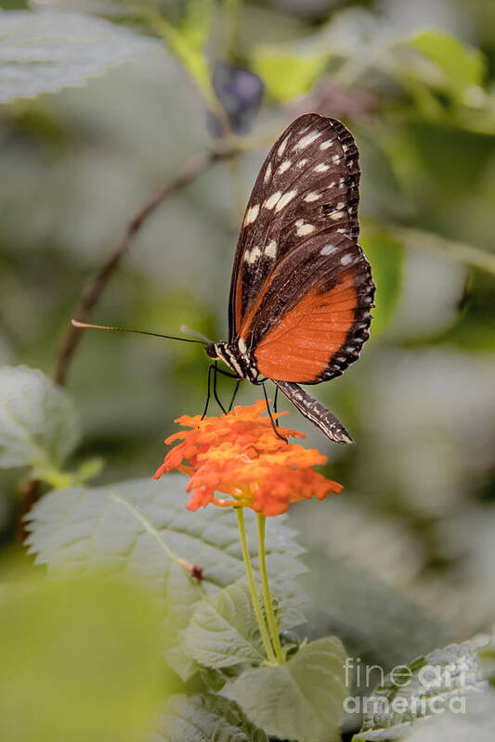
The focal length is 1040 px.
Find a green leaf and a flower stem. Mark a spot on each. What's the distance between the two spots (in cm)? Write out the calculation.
Green leaf: pixel (161, 546), depth ≈ 19.4 cm
Flower stem: pixel (254, 587), depth ≈ 16.8 cm
Gap in the image plane ≈ 1.7 cm
Depth gap = 19.4 − 16.8 = 2.6 cm
Total distance = √(gap in the image plane² + depth gap²) = √(1.7² + 2.6²) = 3.1 cm
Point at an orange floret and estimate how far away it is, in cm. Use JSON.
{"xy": [245, 463], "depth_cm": 16.5}
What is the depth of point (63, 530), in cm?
19.8
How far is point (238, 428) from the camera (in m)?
0.176
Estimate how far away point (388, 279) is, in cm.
27.4
